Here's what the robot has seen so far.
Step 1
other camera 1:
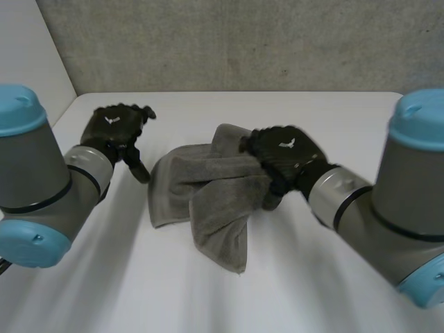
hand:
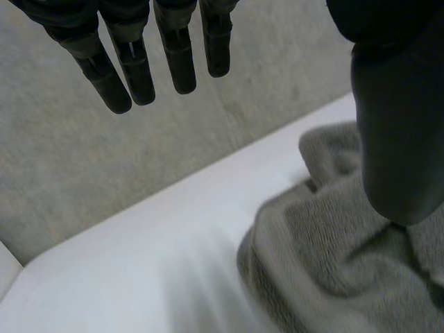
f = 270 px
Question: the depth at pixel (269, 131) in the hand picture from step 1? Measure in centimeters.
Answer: Roughly 73cm.

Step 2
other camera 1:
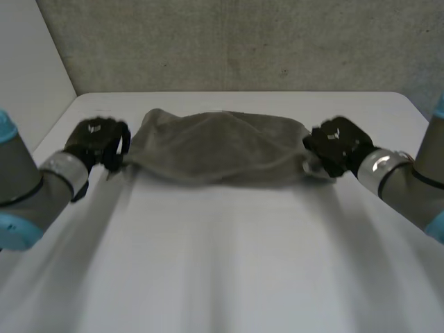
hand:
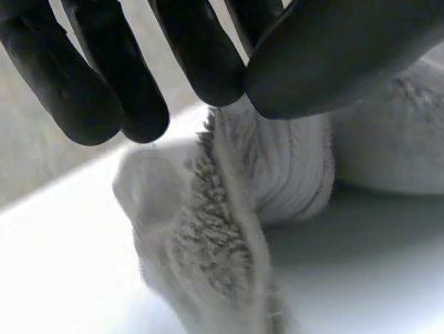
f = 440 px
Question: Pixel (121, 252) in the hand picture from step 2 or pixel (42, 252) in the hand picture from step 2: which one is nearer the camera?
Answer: It looks like pixel (121, 252) in the hand picture from step 2 is nearer.

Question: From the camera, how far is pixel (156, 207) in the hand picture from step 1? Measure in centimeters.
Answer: That's 58cm.

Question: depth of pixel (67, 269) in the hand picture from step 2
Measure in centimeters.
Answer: I'd estimate 35cm.

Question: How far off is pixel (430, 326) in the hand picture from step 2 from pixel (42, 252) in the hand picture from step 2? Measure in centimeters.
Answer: About 33cm, straight-line.

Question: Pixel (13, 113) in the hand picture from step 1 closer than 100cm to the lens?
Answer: Yes.

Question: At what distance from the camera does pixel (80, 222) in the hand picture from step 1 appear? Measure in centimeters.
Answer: About 63cm.

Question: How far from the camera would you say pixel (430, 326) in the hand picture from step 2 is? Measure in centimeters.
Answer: The camera is 18cm from pixel (430, 326) in the hand picture from step 2.

